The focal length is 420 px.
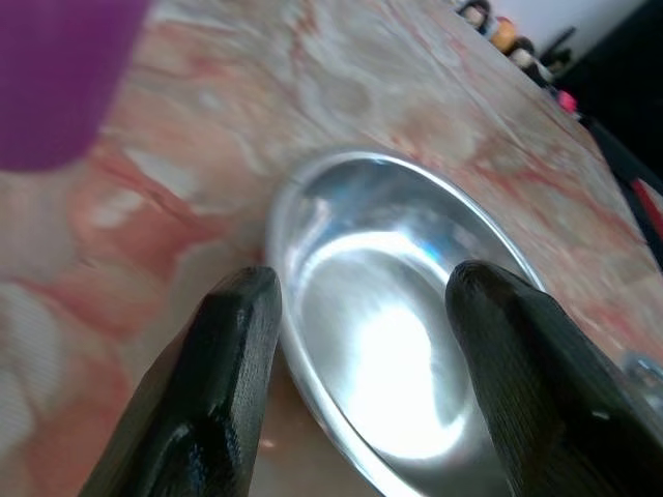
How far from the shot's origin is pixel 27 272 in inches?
5.60

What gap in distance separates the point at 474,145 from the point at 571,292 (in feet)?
0.557

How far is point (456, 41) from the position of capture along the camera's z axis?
633 millimetres

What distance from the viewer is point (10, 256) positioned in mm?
143

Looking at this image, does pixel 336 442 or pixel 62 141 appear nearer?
pixel 336 442

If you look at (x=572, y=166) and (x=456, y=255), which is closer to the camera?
(x=456, y=255)

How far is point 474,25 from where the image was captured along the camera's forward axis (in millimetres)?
1369

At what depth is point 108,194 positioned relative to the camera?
0.577ft

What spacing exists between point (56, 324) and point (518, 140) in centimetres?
53.2

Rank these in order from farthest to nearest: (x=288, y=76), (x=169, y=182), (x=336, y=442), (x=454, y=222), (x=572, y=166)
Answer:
(x=572, y=166) > (x=288, y=76) > (x=454, y=222) > (x=169, y=182) > (x=336, y=442)

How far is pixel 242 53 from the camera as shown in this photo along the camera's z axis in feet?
0.938

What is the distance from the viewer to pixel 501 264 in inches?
9.40

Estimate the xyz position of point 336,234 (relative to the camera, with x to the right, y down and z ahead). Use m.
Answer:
(0.000, -0.007, 0.213)

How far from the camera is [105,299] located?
0.497 ft

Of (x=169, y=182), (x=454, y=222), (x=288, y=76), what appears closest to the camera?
(x=169, y=182)

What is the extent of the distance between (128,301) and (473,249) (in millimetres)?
178

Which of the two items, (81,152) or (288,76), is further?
(288,76)

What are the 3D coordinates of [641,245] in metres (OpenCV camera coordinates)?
(0.432, -0.004, 0.591)

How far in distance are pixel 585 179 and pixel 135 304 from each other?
0.646 metres

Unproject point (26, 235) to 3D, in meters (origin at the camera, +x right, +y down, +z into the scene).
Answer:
(-0.110, -0.005, 0.149)

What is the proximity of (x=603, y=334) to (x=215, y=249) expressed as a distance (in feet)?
1.090

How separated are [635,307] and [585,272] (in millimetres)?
81

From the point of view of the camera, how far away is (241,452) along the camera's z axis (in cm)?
6.4
